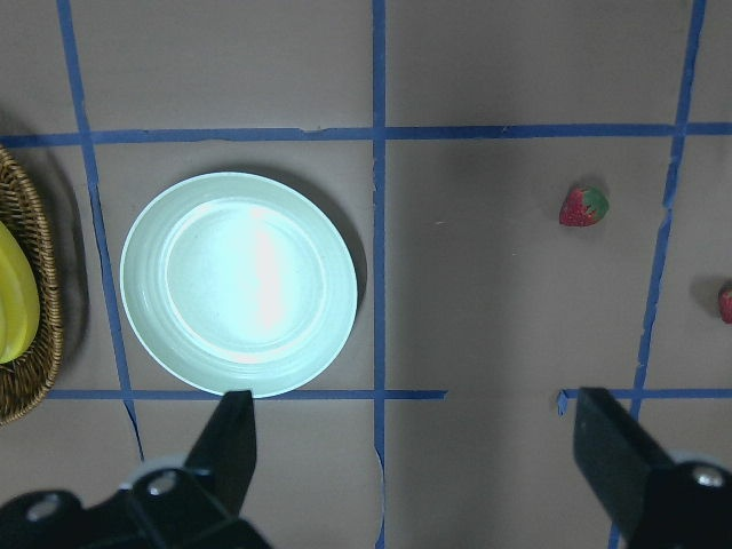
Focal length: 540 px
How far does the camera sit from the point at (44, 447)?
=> 51.8 cm.
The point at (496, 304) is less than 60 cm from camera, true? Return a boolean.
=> True
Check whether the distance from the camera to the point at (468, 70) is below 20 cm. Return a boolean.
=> False
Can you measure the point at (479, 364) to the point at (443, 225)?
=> 13.3 cm.
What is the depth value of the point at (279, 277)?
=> 45.5 cm.
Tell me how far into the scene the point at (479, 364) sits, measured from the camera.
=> 48.4 cm.
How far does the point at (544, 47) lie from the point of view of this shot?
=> 40.2 cm.
